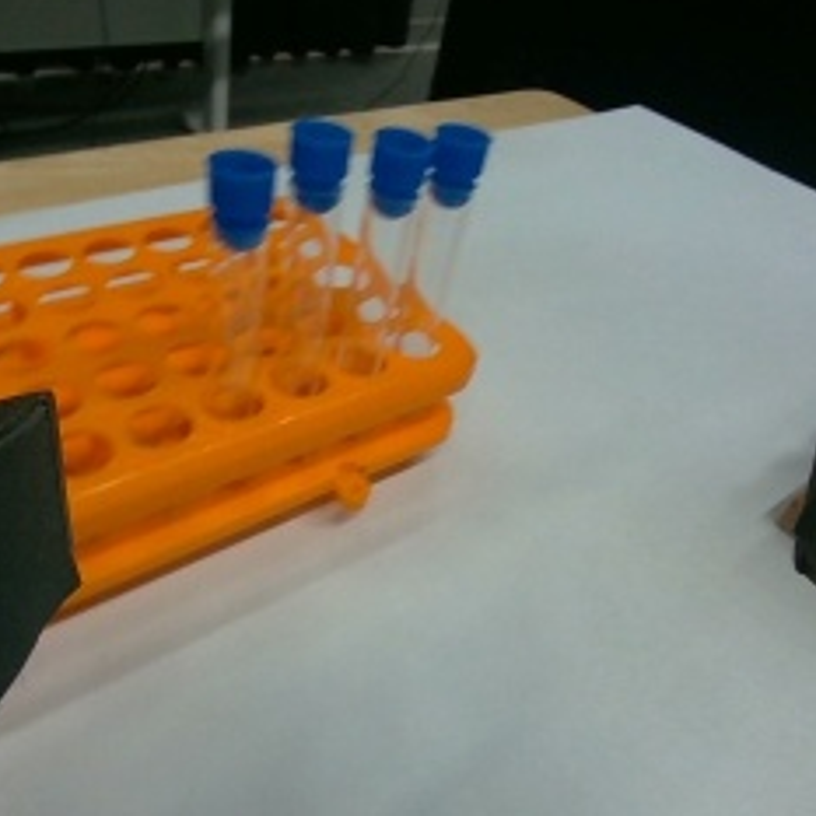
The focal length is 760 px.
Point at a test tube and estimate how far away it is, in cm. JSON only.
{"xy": [460, 141], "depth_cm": 20.7}
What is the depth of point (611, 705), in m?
0.217
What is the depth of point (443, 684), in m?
0.214
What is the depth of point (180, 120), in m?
1.976
